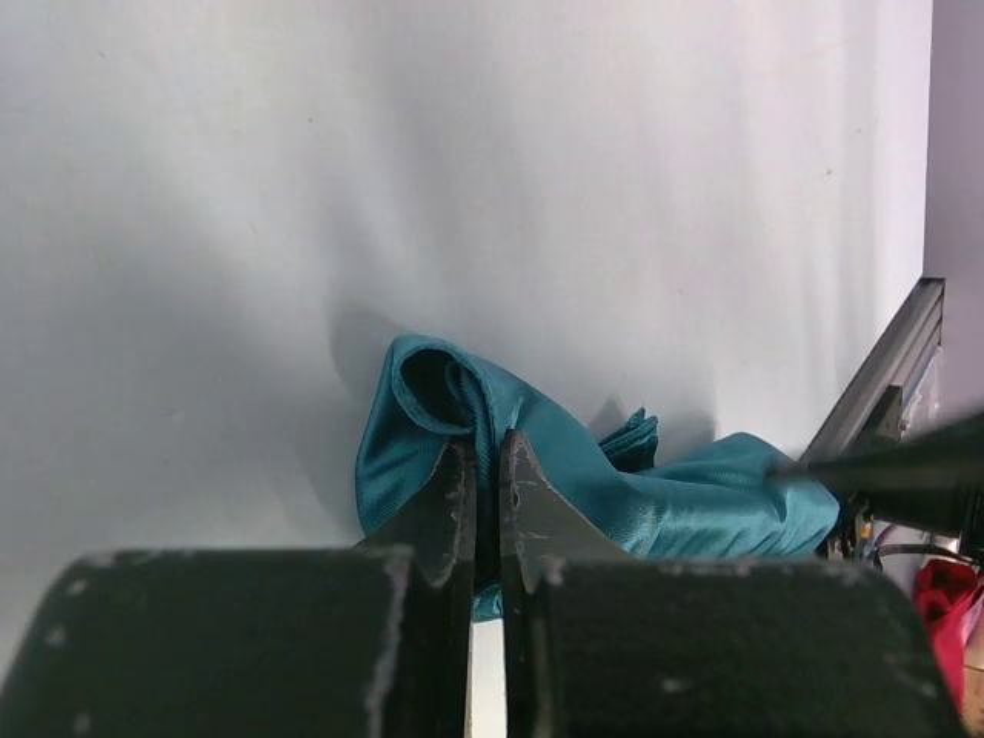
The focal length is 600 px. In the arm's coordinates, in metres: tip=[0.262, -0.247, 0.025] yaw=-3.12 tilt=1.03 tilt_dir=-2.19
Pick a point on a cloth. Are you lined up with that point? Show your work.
Cloth: at (709, 503)
Spot straight below the gripper: (430, 431)
Error right in the picture ≈ 0.094 m
Error up in the picture ≈ -0.036 m
Picture right, in the arm's axes = (cos(yaw), sin(yaw)) = (cos(-3.12), sin(-3.12)) = (-1.000, -0.022)
Picture up, in the arm's axes = (-sin(yaw), cos(yaw)) = (0.022, -1.000)
Move = error right × picture right + error up × picture up = 0.094 × (-1.000, -0.022) + (-0.036) × (0.022, -1.000) = (-0.095, 0.034) m
Goal = tip + move = (0.262, -0.247) + (-0.095, 0.034) = (0.167, -0.213) m
Length of the move = √((-0.095)² + 0.034²) = 0.101 m
Lined up (within 0.02 m)? 0.101 ≥ 0.02, so no
